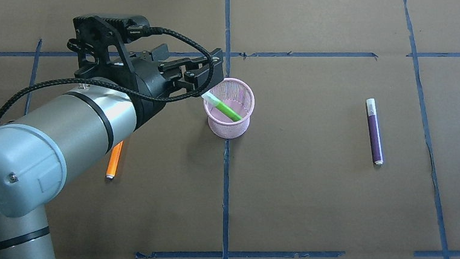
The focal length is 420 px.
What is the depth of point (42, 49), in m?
0.895
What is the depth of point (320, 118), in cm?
85.2
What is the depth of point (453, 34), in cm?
92.5
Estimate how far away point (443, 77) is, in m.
0.885
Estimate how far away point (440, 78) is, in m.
0.886
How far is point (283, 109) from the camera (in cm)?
85.6
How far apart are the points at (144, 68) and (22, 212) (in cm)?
19.6
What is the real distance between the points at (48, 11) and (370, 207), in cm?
78.8
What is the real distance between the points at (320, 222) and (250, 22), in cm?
44.4
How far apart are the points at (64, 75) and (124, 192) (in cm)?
28.1
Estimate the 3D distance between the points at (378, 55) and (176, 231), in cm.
54.6
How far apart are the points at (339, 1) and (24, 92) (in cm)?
69.9
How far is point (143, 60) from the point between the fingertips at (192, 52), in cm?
12.4
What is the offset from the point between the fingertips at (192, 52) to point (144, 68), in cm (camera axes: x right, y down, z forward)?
-4.1, 3.4, -12.4
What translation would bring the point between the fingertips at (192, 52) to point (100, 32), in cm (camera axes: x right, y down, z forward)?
-7.8, 0.1, -16.7
